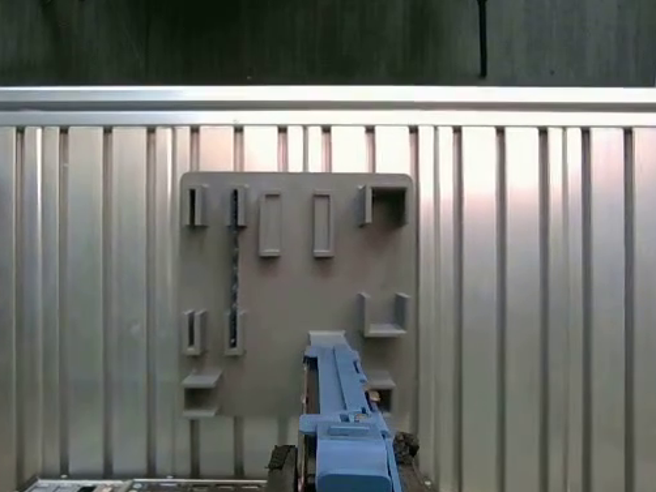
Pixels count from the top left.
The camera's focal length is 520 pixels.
The vector from the disk near column 336, row 384 to the plate near column 298, row 300 has a length of 25.3 cm.
A straight line from the surface at column 282, row 248 to the surface at column 379, row 196 would be 9.6 cm long.
The surface at column 520, row 118 lies at a distance from the surface at column 288, row 488 of about 43.7 cm.
